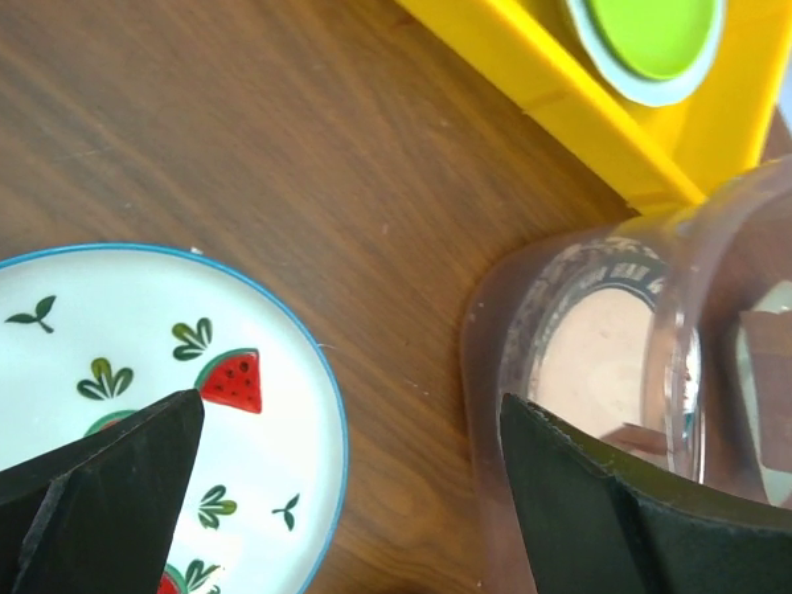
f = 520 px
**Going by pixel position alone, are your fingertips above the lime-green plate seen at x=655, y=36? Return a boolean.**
false

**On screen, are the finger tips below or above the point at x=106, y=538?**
above

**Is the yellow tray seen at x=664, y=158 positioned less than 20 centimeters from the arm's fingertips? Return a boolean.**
false

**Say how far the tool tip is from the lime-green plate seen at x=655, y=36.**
36.5 centimeters

